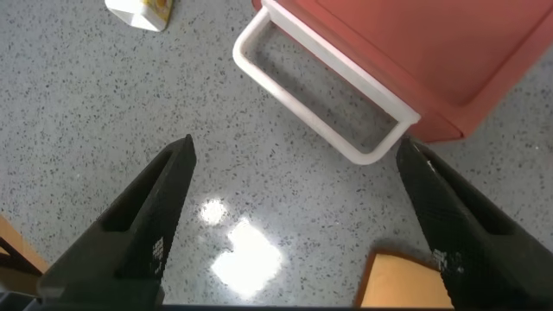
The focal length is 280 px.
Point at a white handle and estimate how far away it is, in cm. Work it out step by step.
Location: (273, 13)
Edge pixels: (247, 26), (393, 144)
Span in the image = sqrt((393 - 247)^2 + (144 - 26)^2) = 188 px
True span ≈ 14.8 cm
Depth = focal length * true span / span in the image = 280 * 14.8 / 188 = 22.0 cm
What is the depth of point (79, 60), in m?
0.295
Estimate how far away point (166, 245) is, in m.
0.092
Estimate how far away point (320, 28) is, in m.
0.196
